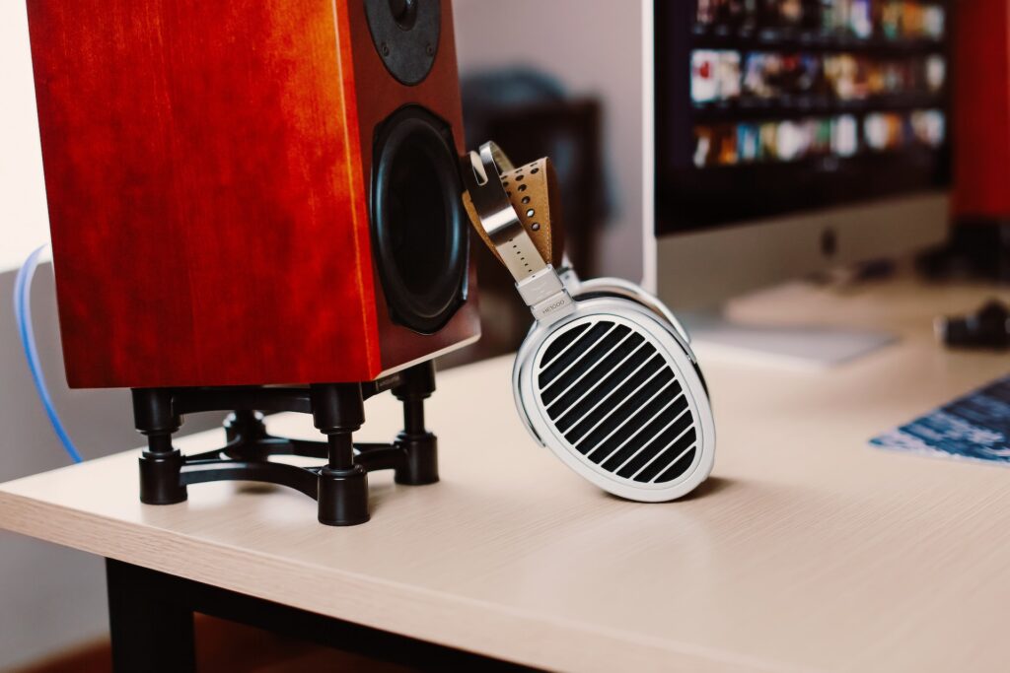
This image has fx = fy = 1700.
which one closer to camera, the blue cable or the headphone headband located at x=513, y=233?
headphone headband
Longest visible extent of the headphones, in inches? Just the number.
8.7
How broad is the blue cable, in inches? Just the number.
0.3
